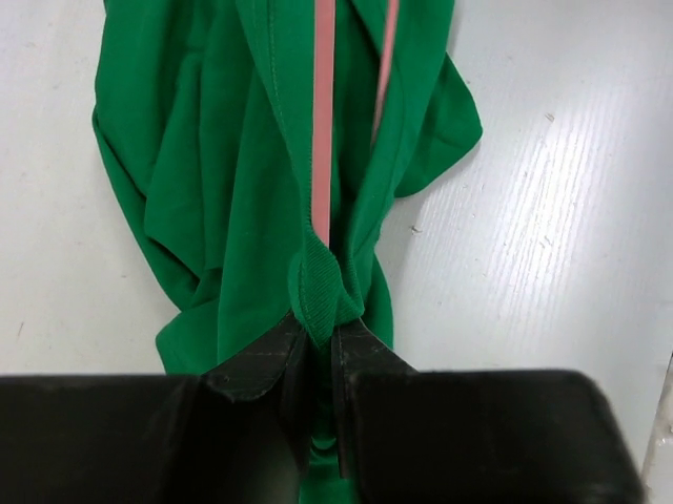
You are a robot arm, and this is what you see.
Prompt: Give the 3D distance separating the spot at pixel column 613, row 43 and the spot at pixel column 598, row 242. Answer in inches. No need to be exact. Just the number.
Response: 5

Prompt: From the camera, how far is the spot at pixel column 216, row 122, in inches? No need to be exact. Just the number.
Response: 11

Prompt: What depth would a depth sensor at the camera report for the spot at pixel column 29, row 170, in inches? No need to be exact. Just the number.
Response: 11

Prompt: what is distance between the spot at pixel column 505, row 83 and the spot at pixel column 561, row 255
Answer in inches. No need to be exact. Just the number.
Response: 5

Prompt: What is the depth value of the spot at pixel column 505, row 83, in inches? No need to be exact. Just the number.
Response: 11

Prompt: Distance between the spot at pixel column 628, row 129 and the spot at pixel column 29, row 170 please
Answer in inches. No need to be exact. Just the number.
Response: 16

